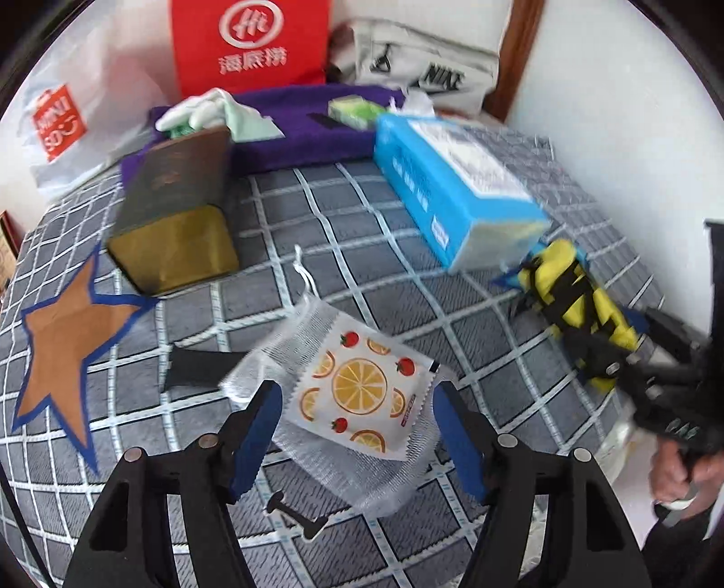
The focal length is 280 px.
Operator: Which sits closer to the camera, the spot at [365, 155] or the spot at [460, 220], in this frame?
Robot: spot at [460, 220]
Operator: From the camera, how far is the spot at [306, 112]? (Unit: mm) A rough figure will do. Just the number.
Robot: 310
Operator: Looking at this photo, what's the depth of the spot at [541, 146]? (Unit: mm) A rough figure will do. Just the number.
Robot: 424
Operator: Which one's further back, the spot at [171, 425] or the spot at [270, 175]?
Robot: spot at [270, 175]
